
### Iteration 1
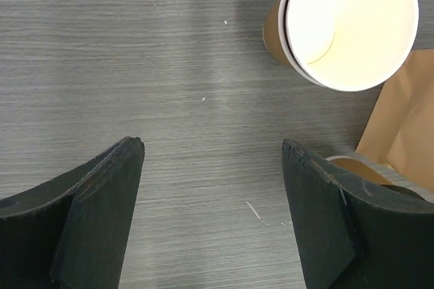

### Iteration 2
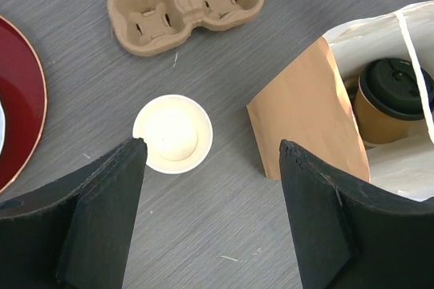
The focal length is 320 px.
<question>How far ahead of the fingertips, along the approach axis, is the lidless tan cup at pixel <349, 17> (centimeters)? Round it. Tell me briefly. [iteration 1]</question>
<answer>13 cm from the fingertips.</answer>
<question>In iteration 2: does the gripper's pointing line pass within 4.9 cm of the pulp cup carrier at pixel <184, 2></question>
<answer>no</answer>
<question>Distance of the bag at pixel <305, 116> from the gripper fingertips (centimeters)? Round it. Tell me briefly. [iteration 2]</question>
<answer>Estimated at 14 cm.</answer>
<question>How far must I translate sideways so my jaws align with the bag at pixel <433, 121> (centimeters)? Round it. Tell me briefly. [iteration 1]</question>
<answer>Roughly 17 cm to the right.</answer>
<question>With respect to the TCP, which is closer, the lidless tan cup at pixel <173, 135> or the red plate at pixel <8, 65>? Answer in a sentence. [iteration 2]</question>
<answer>The lidless tan cup is the nearer one.</answer>
